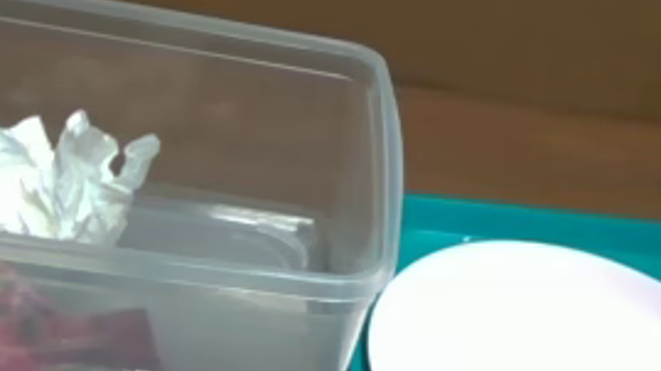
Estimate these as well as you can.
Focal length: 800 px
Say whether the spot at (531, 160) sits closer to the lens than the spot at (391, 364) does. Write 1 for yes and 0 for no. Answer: 0
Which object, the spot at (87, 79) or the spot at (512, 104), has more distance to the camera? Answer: Of the spot at (87, 79) and the spot at (512, 104), the one with the larger depth is the spot at (512, 104).
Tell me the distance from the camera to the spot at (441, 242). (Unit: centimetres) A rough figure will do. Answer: In camera coordinates, the spot at (441, 242) has a depth of 43 cm.
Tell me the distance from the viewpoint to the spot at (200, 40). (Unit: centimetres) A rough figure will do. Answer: The z-distance from the camera to the spot at (200, 40) is 37 cm.
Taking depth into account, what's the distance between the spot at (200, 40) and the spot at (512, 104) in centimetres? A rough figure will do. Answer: Straight-line distance, the spot at (200, 40) to the spot at (512, 104): 32 cm.
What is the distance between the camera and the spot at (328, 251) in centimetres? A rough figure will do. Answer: The distance from the camera to the spot at (328, 251) is 39 cm.
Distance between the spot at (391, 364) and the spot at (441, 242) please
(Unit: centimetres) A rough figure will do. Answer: The estimated distance from the spot at (441, 242) to the spot at (391, 364) is 12 cm.
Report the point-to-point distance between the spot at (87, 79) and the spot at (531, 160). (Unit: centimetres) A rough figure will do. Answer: The segment joining the spot at (87, 79) and the spot at (531, 160) has a length of 30 cm.
